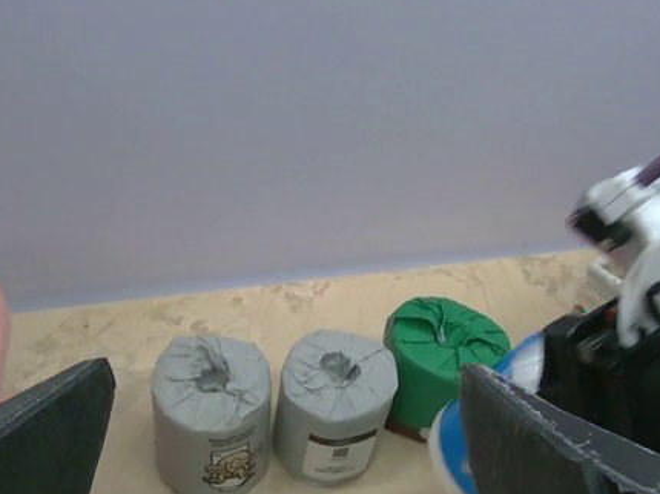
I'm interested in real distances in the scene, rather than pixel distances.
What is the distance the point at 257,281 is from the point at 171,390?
306 mm

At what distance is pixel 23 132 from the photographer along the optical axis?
59.4cm

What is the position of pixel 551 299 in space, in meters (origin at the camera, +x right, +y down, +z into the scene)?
(0.303, 0.073, 0.821)

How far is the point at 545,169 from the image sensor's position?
830 mm

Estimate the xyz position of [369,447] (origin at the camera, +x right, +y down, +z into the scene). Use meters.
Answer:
(0.035, 0.180, 0.529)

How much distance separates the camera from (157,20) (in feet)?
1.883

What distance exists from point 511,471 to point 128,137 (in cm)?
59.6

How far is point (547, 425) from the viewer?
0.101 m

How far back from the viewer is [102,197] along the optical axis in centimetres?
65.8

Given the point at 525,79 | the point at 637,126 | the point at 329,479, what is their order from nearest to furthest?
the point at 329,479
the point at 525,79
the point at 637,126

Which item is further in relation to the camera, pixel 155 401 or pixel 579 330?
pixel 155 401

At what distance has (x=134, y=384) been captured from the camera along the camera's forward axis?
625 mm

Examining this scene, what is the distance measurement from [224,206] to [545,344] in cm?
49.3

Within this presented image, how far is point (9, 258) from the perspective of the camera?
2.189 feet

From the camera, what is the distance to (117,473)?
0.541m

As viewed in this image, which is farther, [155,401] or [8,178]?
[8,178]

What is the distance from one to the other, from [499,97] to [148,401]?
53.8 centimetres

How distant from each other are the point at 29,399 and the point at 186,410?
382 millimetres

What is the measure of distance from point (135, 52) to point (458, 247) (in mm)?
503

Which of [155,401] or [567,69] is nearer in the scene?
[155,401]

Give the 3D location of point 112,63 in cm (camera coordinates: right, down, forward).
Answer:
(-21.1, -17.8, 58.4)

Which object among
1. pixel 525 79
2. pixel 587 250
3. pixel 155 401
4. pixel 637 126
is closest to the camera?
pixel 155 401

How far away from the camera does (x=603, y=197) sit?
0.273 m
